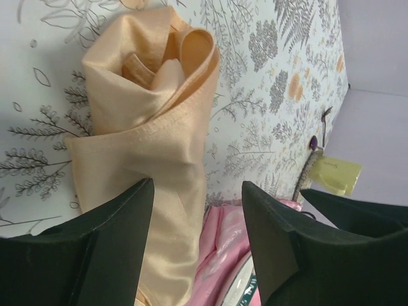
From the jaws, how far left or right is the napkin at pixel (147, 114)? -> Approximately 0.025 meters left.
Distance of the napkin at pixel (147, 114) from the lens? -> Somewhere near 0.129 meters.
